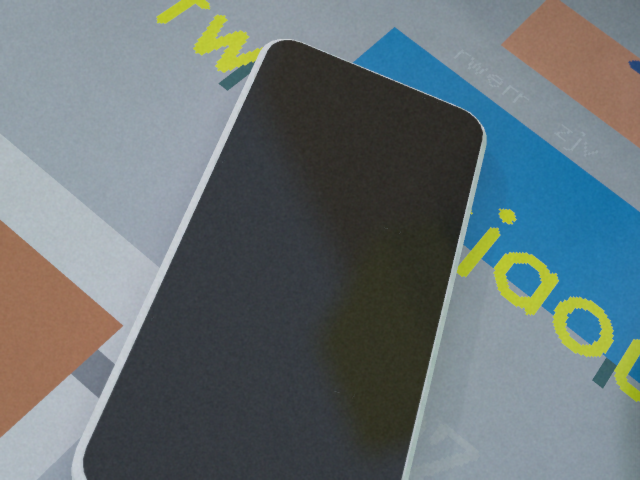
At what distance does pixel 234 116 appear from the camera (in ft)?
0.867

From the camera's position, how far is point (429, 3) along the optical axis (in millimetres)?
323

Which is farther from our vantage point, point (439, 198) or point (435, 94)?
point (435, 94)

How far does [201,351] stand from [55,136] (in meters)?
0.075

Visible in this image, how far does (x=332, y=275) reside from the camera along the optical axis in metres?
0.245

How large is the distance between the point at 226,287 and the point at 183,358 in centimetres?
2.2

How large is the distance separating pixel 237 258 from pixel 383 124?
0.066 meters

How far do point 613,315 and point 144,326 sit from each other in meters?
0.135

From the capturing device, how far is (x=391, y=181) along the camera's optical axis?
266 millimetres

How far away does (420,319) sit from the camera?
24.5 centimetres

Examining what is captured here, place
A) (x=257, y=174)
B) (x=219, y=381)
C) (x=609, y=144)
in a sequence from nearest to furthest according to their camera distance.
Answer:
(x=219, y=381), (x=257, y=174), (x=609, y=144)

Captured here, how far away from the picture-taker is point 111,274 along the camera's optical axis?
23.7cm

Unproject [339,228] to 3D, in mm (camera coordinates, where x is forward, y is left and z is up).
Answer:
(253, -5, 3)

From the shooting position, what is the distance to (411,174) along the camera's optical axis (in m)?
0.270

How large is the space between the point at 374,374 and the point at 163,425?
53 millimetres

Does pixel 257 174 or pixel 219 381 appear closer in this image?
pixel 219 381

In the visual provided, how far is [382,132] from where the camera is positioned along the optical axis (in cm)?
27.5

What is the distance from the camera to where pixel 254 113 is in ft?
0.873

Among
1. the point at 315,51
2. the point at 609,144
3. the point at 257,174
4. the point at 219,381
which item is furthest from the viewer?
the point at 609,144

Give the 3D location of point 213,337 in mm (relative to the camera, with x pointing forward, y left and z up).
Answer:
(226, 25, -23)

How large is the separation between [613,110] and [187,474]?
0.194m

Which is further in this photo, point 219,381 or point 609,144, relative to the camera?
point 609,144

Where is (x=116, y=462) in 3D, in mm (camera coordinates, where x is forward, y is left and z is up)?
(205, 44, -48)
